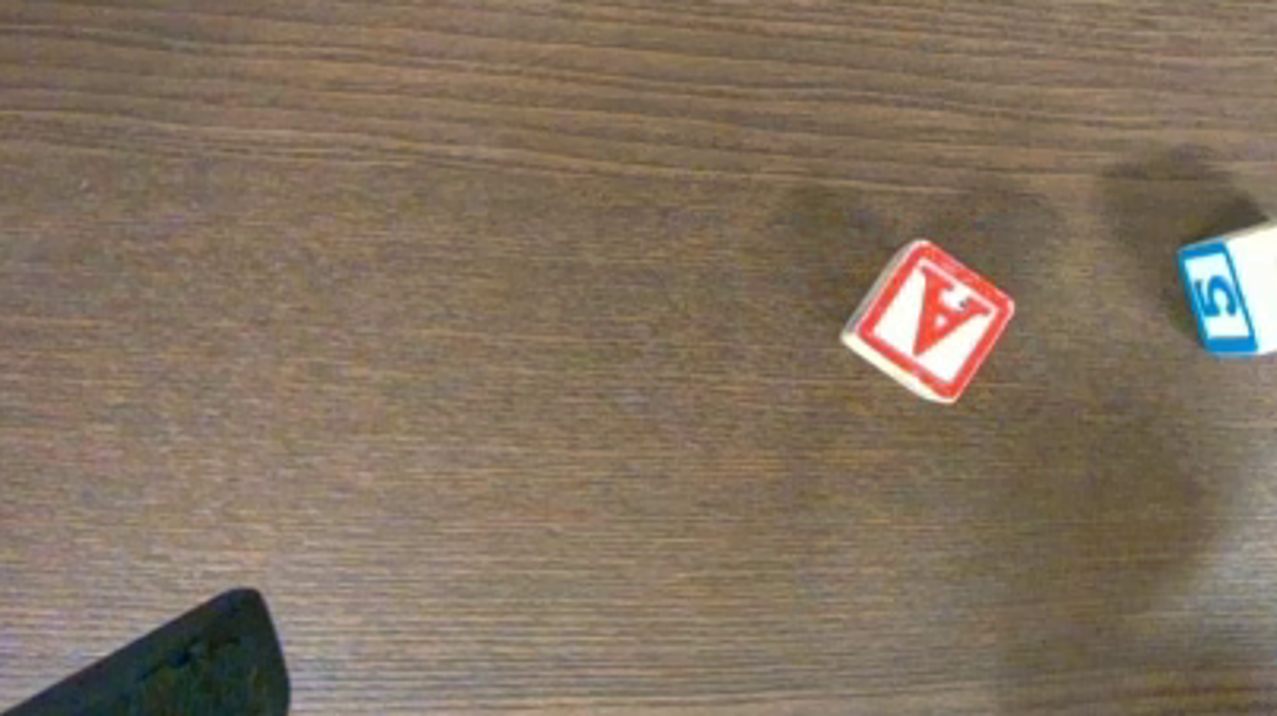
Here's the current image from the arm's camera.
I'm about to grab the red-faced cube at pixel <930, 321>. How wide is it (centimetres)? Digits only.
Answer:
3.1
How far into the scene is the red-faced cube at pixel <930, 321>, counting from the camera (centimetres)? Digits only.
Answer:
25.0
